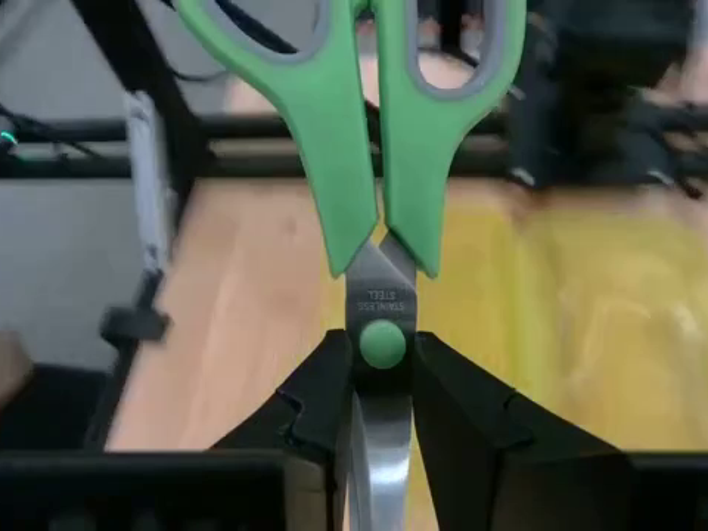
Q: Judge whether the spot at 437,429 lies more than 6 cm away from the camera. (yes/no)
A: yes
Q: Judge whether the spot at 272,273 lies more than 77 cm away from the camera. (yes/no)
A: no
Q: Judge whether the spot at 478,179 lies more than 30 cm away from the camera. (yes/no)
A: yes
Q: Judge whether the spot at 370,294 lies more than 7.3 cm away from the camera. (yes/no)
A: yes
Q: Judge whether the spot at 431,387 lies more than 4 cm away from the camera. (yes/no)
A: yes
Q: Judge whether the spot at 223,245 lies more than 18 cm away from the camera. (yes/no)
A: yes
